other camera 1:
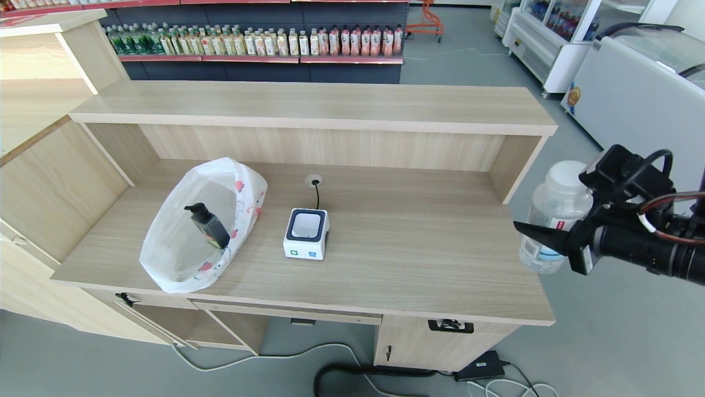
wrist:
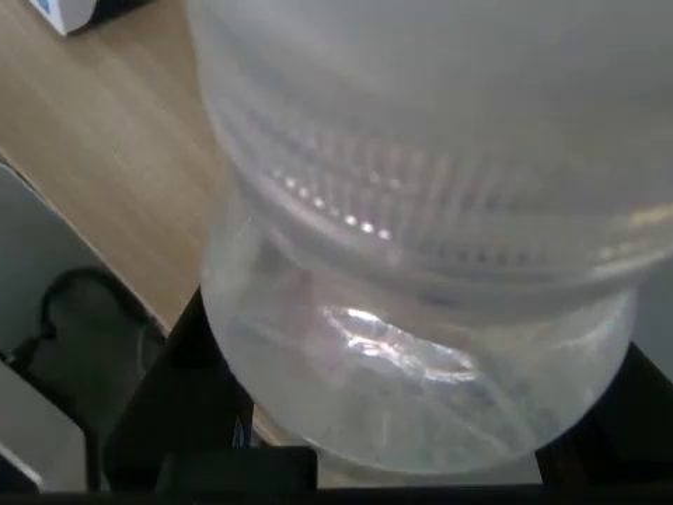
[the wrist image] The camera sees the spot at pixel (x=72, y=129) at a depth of 16.3 inches.
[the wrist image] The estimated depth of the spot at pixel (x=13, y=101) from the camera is 16.0 inches.
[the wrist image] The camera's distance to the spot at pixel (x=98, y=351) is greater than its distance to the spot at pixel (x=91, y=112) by 22.8 inches.
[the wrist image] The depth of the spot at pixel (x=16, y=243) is 40.2 inches.
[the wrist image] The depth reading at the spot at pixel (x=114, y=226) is 15.6 inches.
